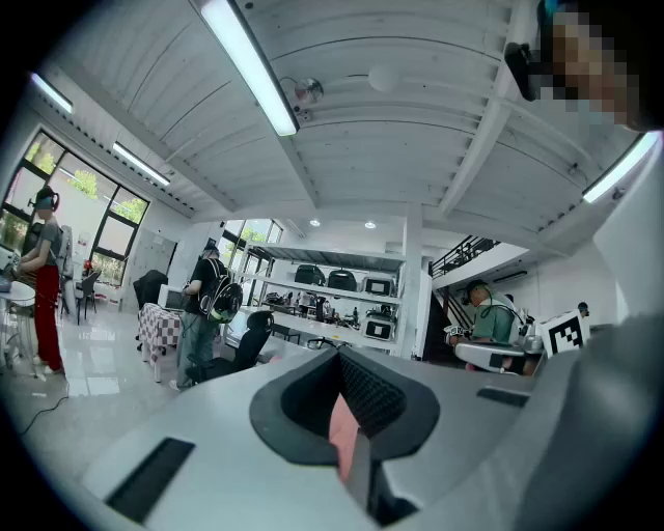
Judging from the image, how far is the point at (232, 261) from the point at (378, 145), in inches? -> It comes to 232.7 inches.
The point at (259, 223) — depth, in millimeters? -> Maybe 6327 millimeters.
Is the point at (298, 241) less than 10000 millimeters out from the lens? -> Yes.
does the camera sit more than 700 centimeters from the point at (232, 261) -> No.
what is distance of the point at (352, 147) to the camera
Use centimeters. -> The depth is 141.9 centimeters.
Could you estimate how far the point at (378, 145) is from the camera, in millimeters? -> The point at (378, 145) sits about 1332 millimeters away.
